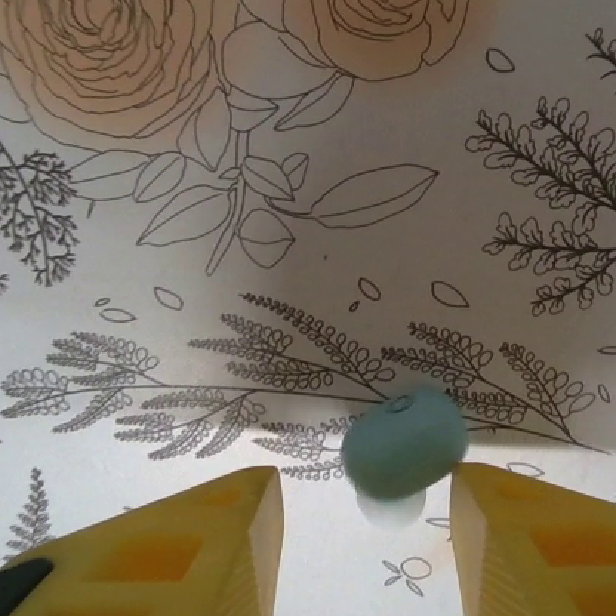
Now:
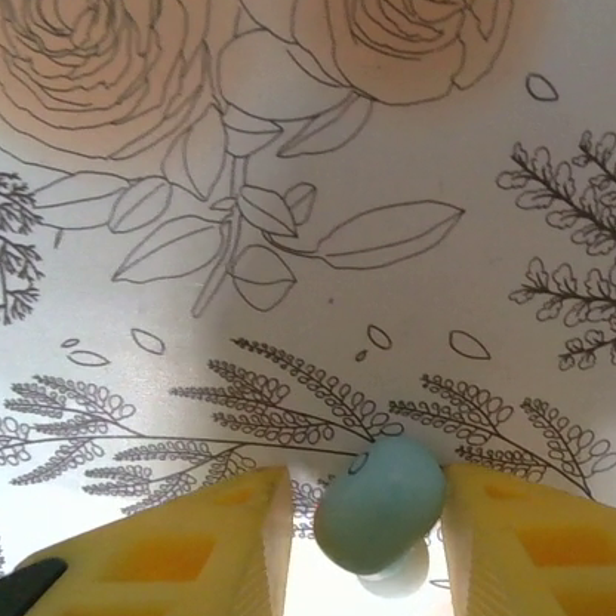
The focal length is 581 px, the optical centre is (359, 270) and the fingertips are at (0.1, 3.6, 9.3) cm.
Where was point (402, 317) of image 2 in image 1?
[388, 270]
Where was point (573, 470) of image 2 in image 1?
[551, 410]
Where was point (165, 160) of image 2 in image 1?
[179, 137]
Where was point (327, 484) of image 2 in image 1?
[330, 428]
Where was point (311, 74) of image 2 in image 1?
[301, 58]
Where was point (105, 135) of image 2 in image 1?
[129, 117]
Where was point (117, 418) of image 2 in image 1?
[143, 369]
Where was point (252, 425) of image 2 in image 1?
[260, 373]
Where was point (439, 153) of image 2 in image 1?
[413, 121]
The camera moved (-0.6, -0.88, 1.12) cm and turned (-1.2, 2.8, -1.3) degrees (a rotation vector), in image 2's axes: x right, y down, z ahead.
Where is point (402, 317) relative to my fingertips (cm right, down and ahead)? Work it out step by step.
Same point in image 1: (388, 270)
Lens distortion: small
Corrected for the turn = (388, 270) rotated by (1.2, -2.8, 1.3) degrees = (360, 258)
Disparity in y = 258 - 317 = -59 px
Pixels from centre = 258 - 270 = -12 px
Depth = (focal length * move down - pixels from centre * move ahead) / disparity = (581 * (-0.88) - (-12) * 1.12) / (-59) = (-511.28 - (-13.44)) / (-59) = -497.84 / (-59) = 8.4 cm
Right of the camera = (x - centre x) * depth / focal length = (402 - 359) * 8.4 / 581 = 0.6 cm
Down from the camera = (y - centre y) * depth / focal length = (317 - 270) * 8.4 / 581 = 0.7 cm
Offset = (right, down, depth) - fingertips = (0.6, 0.7, 8.4) - (0.1, 3.6, 9.3) = (0.5, -2.9, -0.9) cm
Is that point where the fingertips would close? no
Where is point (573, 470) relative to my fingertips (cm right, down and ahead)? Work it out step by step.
Same point in image 1: (551, 410)
Lens distortion: small
Corrected for the turn = (551, 410) rotated by (1.2, -2.8, 1.3) degrees = (516, 399)
Disparity in y = 399 - 470 = -71 px
Pixels from centre = 399 - 270 = 129 px
Depth = (focal length * move down - pixels from centre * move ahead) / disparity = (581 * (-0.88) - 129 * 1.12) / (-71) = (-511.28 - 144.48) / (-71) = -655.76 / (-71) = 9.2 cm
Right of the camera = (x - centre x) * depth / focal length = (573 - 359) * 9.2 / 581 = 3.4 cm
Down from the camera = (y - centre y) * depth / focal length = (470 - 270) * 9.2 / 581 = 3.2 cm
Offset = (right, down, depth) - fingertips = (3.4, 3.2, 9.2) - (0.1, 3.6, 9.3) = (3.3, -0.4, -0.1) cm
Is that point where the fingertips would close? maybe
